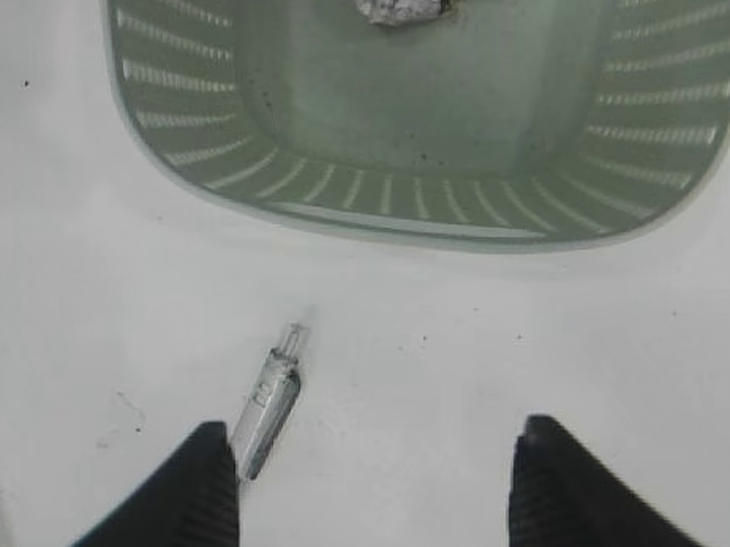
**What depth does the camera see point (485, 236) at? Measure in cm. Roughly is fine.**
18

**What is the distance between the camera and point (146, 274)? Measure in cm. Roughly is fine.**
28

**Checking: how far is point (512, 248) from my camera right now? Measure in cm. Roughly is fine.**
17

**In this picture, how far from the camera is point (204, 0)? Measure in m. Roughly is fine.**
0.24

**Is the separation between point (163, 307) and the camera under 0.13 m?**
No

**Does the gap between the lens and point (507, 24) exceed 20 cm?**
Yes

